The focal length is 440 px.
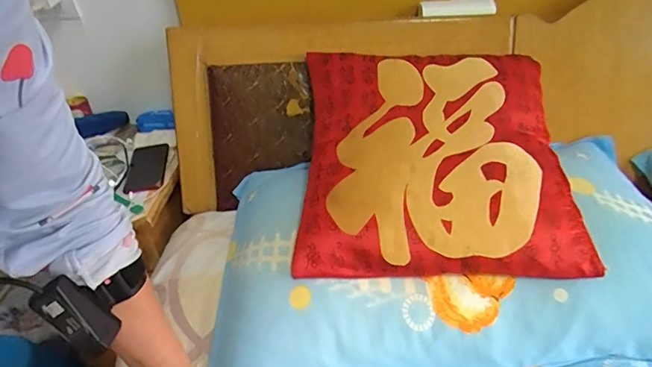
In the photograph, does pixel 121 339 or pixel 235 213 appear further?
pixel 235 213

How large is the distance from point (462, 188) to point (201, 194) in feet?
1.63

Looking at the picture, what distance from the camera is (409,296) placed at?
601mm

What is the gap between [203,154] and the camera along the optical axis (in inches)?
33.43

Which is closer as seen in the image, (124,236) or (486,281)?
(124,236)

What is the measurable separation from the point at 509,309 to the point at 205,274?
462mm

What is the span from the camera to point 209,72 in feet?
2.67

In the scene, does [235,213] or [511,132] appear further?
[235,213]

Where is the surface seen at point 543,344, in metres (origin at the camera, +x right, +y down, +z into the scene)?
(0.290, 0.215, 0.588)

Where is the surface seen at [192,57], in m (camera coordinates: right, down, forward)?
(-0.244, -0.232, 0.811)

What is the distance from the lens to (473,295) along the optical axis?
605 millimetres

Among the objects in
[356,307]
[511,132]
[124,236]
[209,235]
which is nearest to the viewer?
[124,236]

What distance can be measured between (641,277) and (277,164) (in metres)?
0.59

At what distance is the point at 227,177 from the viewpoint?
84.2 cm

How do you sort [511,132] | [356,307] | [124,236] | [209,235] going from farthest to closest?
[209,235]
[511,132]
[356,307]
[124,236]

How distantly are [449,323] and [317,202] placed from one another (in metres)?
0.24

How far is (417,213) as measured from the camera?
0.60m

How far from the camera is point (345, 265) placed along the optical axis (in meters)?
0.60

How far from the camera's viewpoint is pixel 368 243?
0.59 meters

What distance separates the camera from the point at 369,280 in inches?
23.86

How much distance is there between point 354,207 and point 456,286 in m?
0.18

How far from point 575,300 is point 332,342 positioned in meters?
0.33

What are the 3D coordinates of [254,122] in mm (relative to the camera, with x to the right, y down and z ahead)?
(-132, -111, 809)
